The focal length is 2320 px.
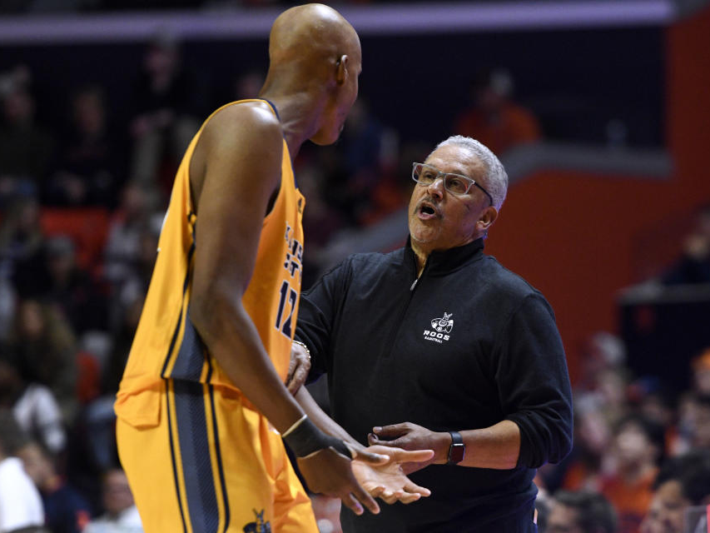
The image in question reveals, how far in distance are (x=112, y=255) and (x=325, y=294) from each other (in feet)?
47.0

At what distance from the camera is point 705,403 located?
15.4 m

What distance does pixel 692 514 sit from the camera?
28.9 feet

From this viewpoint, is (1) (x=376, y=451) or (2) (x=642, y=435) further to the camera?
(2) (x=642, y=435)

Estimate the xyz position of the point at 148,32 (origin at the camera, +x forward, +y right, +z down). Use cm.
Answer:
(2725, -242, -274)

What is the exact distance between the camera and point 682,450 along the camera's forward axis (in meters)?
14.9

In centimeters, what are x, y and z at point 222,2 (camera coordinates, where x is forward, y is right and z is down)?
(2735, -156, -310)

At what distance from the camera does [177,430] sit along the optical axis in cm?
564

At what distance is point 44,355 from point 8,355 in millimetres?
321

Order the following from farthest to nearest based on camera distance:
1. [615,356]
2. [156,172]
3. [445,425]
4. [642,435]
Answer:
[156,172] → [615,356] → [642,435] → [445,425]

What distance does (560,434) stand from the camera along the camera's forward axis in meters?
6.94

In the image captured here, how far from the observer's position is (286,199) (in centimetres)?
584

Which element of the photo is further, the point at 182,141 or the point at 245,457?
the point at 182,141

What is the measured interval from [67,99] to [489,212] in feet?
65.3

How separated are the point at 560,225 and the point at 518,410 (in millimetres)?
16032

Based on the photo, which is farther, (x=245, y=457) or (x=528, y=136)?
(x=528, y=136)

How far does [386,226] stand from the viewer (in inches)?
857

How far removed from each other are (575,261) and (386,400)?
1561 centimetres

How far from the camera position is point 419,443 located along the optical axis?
6608 millimetres

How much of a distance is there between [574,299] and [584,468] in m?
7.01

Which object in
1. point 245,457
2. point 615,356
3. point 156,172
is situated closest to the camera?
point 245,457

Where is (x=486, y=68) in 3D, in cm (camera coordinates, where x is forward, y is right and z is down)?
(2590, 147, -220)

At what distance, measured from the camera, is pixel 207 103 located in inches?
986
